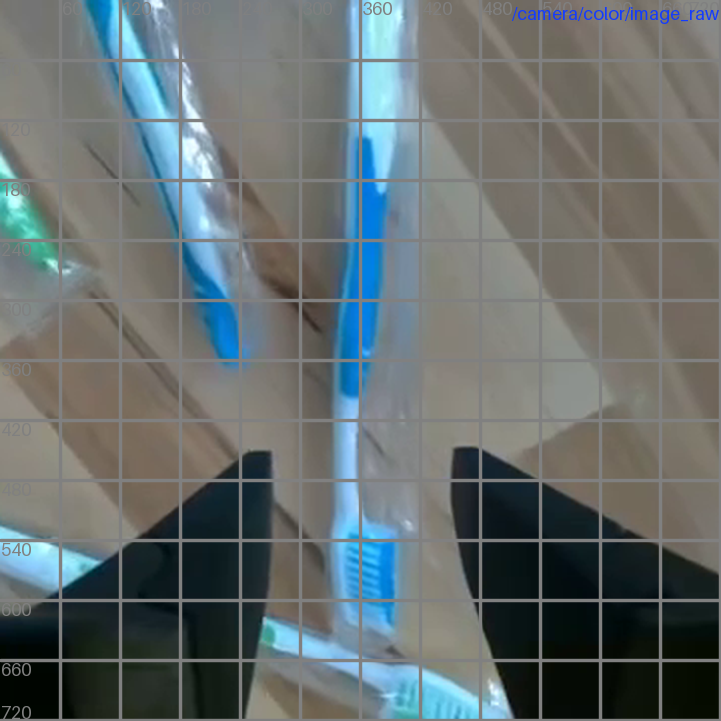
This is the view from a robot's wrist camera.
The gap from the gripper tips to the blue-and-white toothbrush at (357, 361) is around 51 millimeters.
